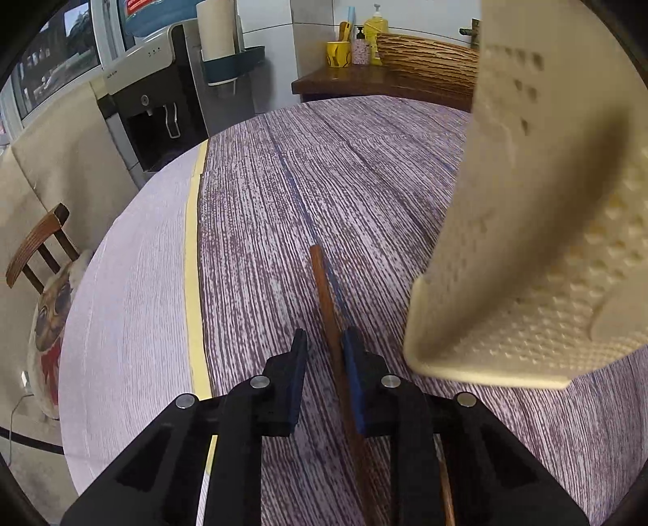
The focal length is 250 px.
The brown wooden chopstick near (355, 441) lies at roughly 3.9 inches from the camera.
